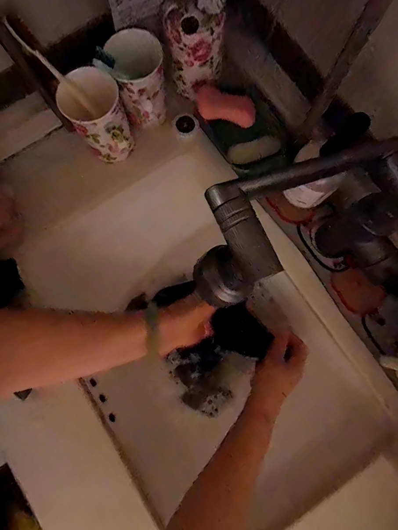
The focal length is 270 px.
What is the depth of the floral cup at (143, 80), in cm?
38.3
